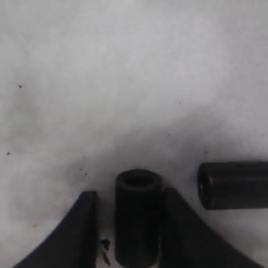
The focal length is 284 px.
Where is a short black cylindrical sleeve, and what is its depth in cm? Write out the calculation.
Pixel: (138, 223)
Edge pixels: (114, 218), (161, 220)
Span in the image = sqrt((161 - 114)^2 + (220 - 218)^2) = 47 px
True span: about 1.8 cm
Distance from the camera = focal length * true span / span in the image = 284 * 1.8 / 47 = 10.9 cm
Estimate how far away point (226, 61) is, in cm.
10.5
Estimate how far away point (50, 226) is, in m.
0.089
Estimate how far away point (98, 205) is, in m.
0.117
